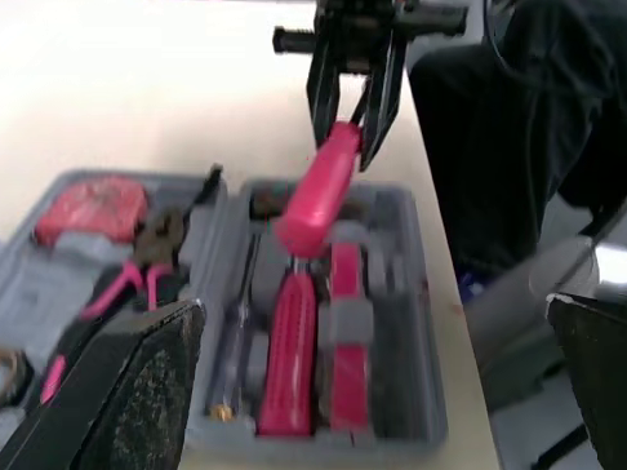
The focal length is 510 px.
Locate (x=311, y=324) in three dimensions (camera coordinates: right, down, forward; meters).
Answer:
(-0.001, 0.046, 0.260)

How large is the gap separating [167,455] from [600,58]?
0.858 meters

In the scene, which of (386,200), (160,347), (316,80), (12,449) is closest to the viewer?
(12,449)

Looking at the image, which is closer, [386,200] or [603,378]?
[603,378]

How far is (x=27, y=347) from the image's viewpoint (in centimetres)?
24.5

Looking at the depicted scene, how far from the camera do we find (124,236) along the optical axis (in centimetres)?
30.7

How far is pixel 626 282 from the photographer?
0.393m

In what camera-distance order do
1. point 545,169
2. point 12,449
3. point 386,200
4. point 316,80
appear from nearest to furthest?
point 12,449 → point 316,80 → point 386,200 → point 545,169

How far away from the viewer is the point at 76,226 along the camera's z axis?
1.009ft

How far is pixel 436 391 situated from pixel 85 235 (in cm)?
21.9

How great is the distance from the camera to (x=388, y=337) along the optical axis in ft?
0.842

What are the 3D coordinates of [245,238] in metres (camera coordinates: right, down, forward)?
(-0.040, 0.002, 0.308)

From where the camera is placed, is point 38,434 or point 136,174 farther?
point 136,174

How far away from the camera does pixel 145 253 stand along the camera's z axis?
29.3cm

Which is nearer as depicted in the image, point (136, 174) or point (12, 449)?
point (12, 449)

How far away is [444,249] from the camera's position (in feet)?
1.075

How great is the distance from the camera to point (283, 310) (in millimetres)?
264

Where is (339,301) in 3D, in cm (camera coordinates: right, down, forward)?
(1.4, 3.5, 26.6)

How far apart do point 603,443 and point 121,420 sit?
0.248 ft

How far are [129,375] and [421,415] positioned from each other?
7.16 inches

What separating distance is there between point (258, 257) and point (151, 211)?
86 mm

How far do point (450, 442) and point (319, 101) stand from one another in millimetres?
174

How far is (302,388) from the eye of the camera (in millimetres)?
230
